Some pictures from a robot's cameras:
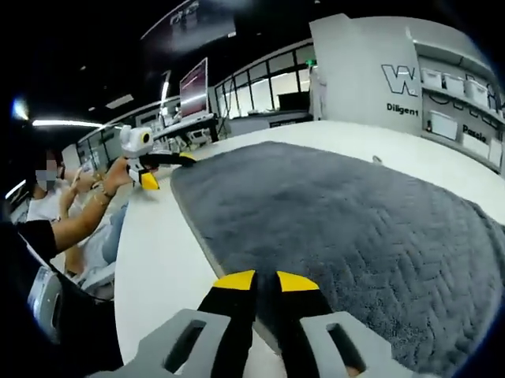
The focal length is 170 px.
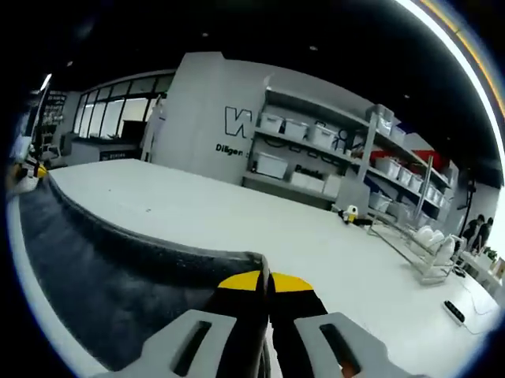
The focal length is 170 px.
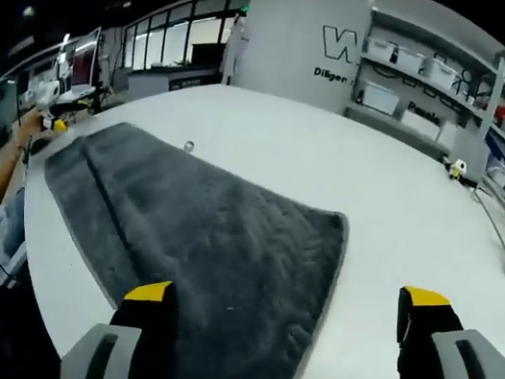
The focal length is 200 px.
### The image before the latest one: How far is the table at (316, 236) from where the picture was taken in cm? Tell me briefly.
I'd say 51.2 cm.

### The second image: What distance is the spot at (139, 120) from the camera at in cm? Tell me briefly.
The camera is 273.9 cm from the spot at (139, 120).

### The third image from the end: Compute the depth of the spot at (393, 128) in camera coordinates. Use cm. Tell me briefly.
176.1 cm.

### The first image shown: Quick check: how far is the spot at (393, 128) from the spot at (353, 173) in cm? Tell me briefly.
It comes to 253.7 cm.

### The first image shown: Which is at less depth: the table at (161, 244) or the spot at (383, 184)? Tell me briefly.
I'd say the table at (161, 244).

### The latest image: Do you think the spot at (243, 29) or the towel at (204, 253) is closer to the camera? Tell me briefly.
the towel at (204, 253)

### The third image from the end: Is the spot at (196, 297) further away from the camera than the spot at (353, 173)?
No

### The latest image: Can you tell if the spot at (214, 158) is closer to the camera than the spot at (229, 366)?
No

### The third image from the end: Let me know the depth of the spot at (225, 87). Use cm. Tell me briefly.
About 537.2 cm from the camera.

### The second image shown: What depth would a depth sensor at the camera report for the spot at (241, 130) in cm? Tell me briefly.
Somewhere near 245.9 cm.

